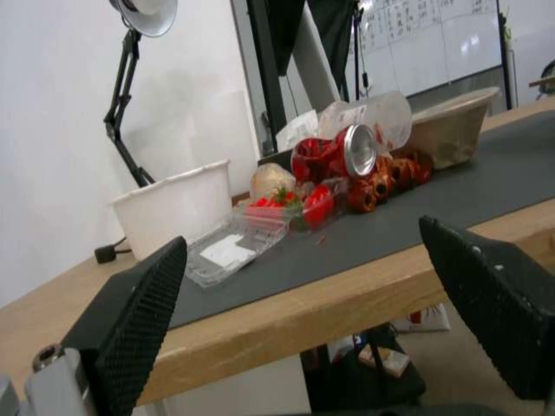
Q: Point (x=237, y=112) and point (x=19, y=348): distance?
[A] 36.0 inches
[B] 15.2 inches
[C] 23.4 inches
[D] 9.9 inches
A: C
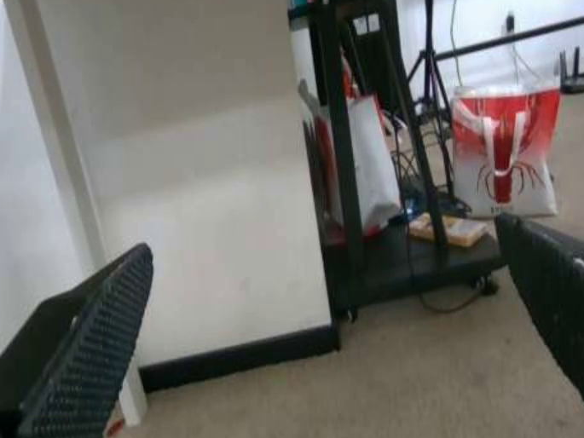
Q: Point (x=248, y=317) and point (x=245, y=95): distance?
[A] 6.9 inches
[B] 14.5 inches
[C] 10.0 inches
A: B
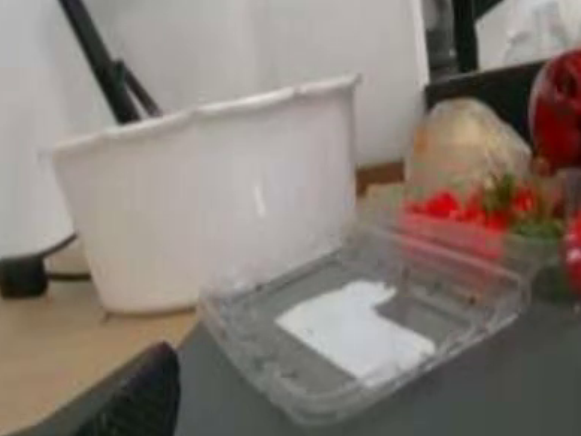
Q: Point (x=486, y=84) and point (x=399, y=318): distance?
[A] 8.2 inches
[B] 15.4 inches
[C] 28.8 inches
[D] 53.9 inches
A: B
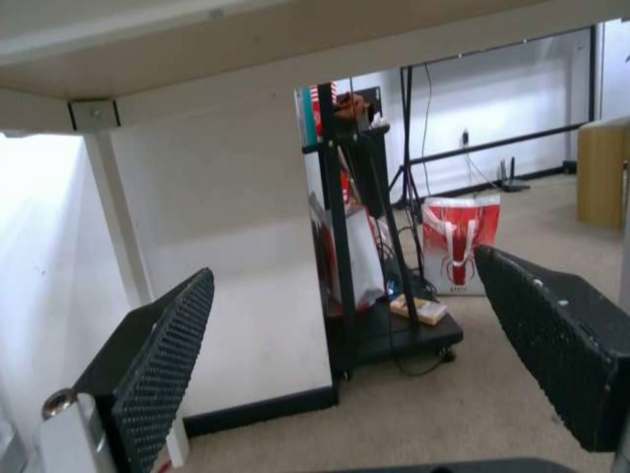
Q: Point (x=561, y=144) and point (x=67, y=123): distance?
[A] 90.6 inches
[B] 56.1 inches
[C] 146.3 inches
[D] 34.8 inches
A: C
